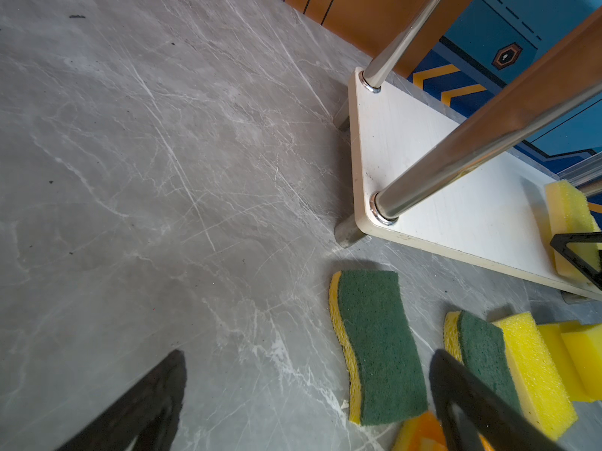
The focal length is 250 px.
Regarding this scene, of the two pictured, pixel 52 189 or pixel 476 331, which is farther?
pixel 476 331

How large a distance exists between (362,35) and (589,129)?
608 millimetres

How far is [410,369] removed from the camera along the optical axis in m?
0.215

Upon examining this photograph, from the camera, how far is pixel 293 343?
208 millimetres

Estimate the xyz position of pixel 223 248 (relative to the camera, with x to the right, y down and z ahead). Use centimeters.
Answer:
(-6.5, 1.8, 21.4)

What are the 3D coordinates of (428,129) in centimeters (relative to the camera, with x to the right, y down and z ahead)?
(15.9, -11.3, 30.8)

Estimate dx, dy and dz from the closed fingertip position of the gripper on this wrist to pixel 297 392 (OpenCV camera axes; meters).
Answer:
(-0.005, 0.070, 0.101)

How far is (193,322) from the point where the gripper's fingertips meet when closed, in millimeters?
121

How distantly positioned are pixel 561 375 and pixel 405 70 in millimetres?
529

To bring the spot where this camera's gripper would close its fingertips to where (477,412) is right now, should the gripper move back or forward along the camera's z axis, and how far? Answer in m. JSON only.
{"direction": "back", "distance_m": 0.024}

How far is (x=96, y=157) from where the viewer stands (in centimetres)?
20.0

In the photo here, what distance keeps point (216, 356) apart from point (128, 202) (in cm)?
12.6

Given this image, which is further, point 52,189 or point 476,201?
point 476,201

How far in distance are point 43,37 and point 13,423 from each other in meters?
0.266

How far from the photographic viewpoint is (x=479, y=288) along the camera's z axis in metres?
0.337

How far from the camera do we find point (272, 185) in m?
0.258

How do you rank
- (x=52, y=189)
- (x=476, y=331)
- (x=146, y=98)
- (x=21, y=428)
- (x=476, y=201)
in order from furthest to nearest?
(x=476, y=201), (x=476, y=331), (x=146, y=98), (x=52, y=189), (x=21, y=428)

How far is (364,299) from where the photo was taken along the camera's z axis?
8.81 inches

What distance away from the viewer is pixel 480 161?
0.147m

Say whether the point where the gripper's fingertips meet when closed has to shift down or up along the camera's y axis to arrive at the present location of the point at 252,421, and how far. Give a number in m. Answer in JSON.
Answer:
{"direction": "down", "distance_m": 0.077}

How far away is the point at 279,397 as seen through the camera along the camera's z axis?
0.190 m

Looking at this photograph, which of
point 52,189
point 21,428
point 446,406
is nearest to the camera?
point 446,406

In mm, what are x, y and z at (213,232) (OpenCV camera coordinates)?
(-73, 5, 216)

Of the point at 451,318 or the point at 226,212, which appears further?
the point at 451,318

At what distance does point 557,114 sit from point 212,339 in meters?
0.237

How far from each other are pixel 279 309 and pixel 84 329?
0.126 m

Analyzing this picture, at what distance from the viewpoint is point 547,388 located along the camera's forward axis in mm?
287
